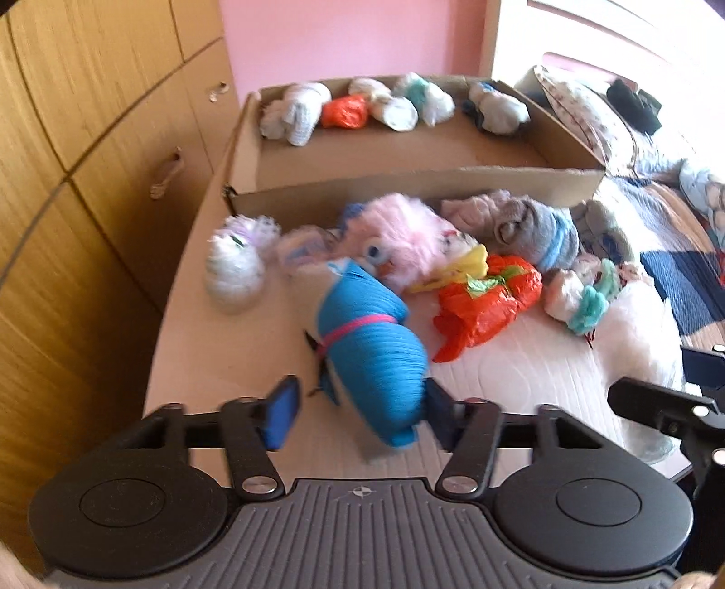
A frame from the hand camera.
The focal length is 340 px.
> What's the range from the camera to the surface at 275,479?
approx. 0.063 m
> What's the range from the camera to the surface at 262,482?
approx. 0.062 m
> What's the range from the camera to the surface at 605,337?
approx. 0.129 m
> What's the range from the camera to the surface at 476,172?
approx. 0.221 m
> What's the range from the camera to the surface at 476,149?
approx. 0.314 m
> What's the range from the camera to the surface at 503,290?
approx. 0.174 m
